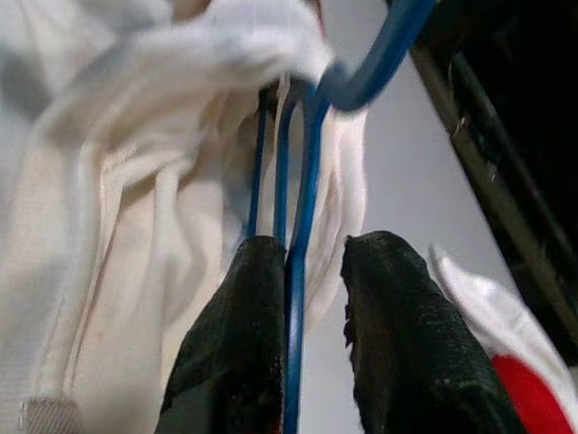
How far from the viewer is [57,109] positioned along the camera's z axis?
4.99 inches

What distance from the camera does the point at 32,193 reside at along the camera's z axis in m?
0.12

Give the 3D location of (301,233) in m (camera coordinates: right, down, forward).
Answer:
(0.003, 0.004, 0.108)

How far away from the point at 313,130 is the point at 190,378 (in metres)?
0.07

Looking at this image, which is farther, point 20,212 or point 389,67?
point 20,212

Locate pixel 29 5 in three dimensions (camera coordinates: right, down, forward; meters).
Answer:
(-0.099, -0.080, 0.153)

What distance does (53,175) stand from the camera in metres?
0.12

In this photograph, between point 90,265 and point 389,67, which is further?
point 90,265

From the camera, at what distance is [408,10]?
0.06 metres

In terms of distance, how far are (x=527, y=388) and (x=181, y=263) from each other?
0.967 feet

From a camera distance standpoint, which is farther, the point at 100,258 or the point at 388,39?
the point at 100,258

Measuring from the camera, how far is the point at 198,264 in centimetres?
16.1

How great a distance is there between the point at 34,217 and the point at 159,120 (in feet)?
0.17

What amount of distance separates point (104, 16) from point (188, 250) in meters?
0.11

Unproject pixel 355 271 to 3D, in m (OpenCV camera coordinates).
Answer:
(0.014, 0.011, 0.087)

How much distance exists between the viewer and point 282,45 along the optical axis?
0.355 ft

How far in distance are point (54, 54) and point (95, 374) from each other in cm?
11.5

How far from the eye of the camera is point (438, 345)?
63mm

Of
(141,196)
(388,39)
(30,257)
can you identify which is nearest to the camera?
(388,39)

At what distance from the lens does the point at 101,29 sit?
176 mm

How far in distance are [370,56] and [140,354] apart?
0.10m

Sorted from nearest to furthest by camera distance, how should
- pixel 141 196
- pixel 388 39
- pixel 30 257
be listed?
pixel 388 39
pixel 30 257
pixel 141 196

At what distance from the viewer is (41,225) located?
0.389ft
